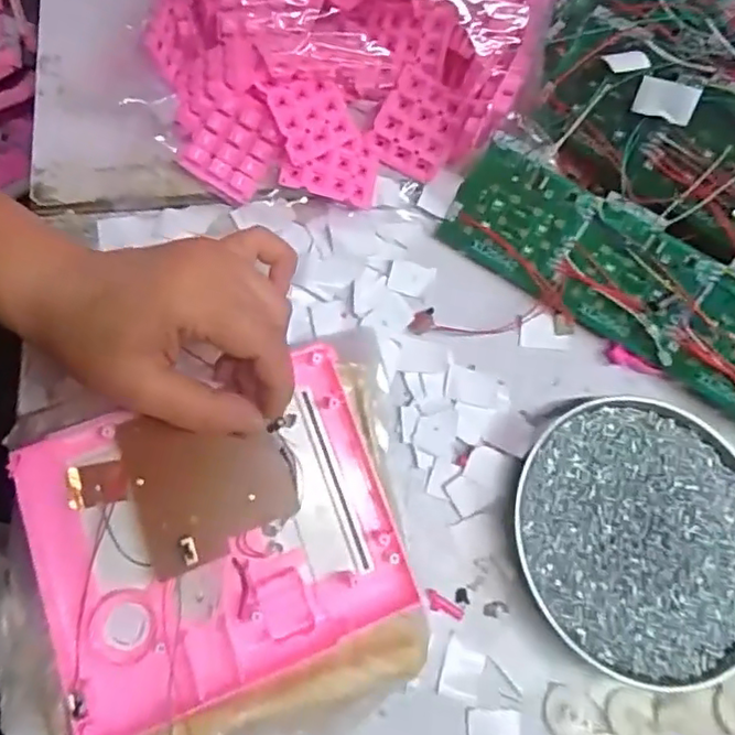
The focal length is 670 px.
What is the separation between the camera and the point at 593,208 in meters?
0.39

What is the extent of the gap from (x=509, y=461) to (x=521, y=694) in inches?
4.41

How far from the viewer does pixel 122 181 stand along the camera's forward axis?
1.267 ft

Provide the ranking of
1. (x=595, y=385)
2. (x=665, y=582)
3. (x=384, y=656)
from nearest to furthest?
(x=384, y=656), (x=665, y=582), (x=595, y=385)

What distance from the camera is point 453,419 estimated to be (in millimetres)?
399

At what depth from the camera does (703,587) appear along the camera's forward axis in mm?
379

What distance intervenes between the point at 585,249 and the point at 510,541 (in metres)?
0.17

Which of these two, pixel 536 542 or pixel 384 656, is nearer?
pixel 384 656

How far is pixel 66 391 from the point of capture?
14.69 inches

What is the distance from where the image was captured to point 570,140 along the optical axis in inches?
15.58

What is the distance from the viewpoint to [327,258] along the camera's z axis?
1.310 ft

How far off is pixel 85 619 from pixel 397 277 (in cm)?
24.4

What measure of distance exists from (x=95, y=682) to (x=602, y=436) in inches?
11.19

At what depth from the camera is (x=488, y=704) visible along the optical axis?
379mm

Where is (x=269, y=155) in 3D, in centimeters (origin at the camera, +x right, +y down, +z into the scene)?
(-6.0, -12.9, 38.3)

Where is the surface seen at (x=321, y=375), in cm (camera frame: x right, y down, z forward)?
(-2.5, 0.1, 35.3)

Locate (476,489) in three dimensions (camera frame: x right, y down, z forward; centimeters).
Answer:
(5.8, 6.2, 39.1)

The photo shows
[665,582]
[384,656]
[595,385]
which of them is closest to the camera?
[384,656]

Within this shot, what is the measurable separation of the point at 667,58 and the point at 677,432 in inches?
8.09

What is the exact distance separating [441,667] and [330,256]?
0.22m

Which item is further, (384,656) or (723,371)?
(723,371)

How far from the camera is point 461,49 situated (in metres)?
0.37
